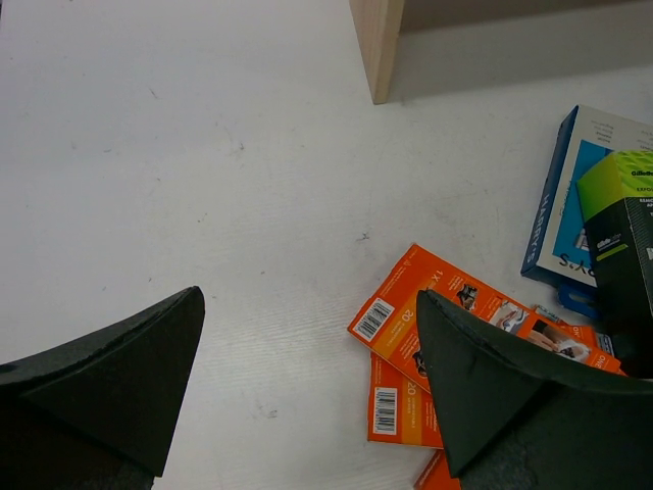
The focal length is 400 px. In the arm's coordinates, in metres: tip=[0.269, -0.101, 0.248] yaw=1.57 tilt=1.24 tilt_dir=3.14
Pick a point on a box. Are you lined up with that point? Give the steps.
Box: at (615, 189)
Where the gripper would land, going straight down: (325, 357)
Error right in the image ≈ 0.242 m
Error up in the image ≈ 0.128 m
Image right, in the arm's axes = (cos(yaw), sin(yaw)) = (cos(1.57), sin(1.57)) = (0.001, 1.000)
Image up, in the arm's axes = (-sin(yaw), cos(yaw)) = (-1.000, 0.001)
Move = error right × image right + error up × image up = 0.242 × (0.001, 1.000) + 0.128 × (-1.000, 0.001) = (-0.128, 0.242) m
New position = tip + move = (0.269, -0.101) + (-0.128, 0.242) = (0.141, 0.141) m
Length of the move = √((-0.128)² + 0.242²) = 0.274 m
Lined up (within 0.02 m)? 0.274 ≥ 0.02, so no
